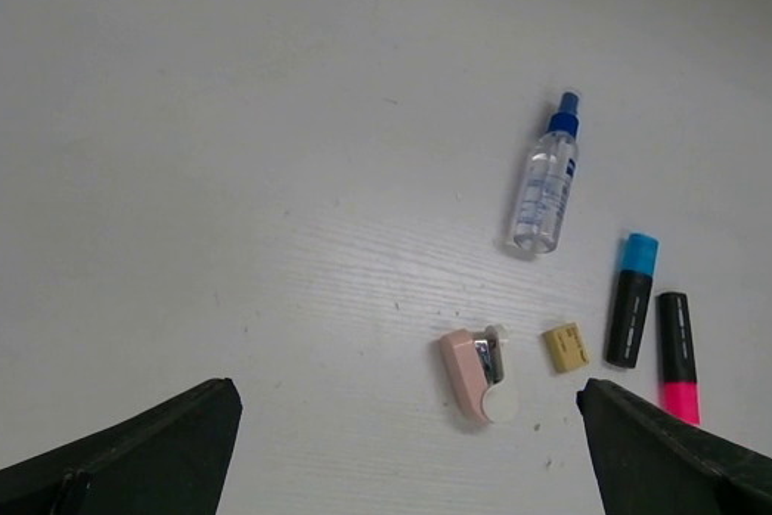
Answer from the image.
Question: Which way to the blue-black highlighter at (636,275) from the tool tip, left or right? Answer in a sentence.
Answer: Relative to the gripper, the blue-black highlighter at (636,275) is on the right.

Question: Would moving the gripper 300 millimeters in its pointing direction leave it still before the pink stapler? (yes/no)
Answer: no

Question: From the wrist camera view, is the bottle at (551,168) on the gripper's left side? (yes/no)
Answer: no

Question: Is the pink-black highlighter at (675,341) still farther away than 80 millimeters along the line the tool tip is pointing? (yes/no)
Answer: yes

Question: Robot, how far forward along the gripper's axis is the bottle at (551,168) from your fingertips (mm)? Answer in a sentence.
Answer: Along the tool axis, the bottle at (551,168) sits beyond the tool tip by 267 millimeters.

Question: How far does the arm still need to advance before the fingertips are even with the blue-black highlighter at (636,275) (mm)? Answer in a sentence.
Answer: The blue-black highlighter at (636,275) lies ahead of the gripper tips, along the gripper axis, by 226 millimeters.

